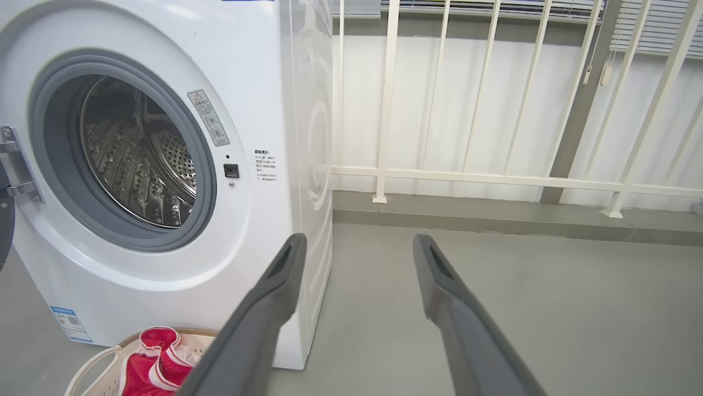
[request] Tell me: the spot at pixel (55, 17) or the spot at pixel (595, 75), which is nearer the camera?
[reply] The spot at pixel (55, 17)
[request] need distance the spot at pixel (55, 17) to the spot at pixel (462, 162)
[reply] Roughly 1325 mm
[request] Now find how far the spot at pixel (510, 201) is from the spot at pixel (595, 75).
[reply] Roughly 644 mm
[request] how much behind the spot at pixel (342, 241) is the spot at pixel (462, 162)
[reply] Roughly 185 mm
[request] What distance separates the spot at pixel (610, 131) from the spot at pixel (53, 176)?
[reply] Roughly 1818 mm
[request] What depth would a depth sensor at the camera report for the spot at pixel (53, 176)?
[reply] Roughly 453 mm
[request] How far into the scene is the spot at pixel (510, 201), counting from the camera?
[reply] Roughly 1370 mm
